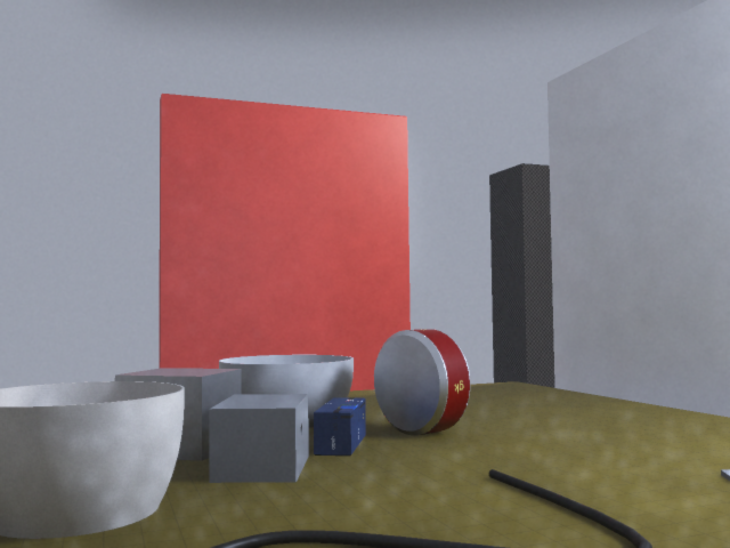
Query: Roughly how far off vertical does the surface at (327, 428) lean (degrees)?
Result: 0
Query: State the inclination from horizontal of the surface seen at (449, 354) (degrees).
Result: 56
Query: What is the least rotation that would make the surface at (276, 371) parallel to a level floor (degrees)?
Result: 89
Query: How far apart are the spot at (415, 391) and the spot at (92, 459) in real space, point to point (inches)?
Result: 11.5
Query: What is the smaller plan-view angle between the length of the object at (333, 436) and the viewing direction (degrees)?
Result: 8
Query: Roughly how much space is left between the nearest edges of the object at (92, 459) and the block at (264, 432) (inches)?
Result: 1.1
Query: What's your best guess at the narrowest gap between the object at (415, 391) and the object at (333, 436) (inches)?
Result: 0.9
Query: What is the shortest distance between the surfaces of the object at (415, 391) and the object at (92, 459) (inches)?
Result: 8.6
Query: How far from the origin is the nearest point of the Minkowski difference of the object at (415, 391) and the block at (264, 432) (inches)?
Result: 4.2
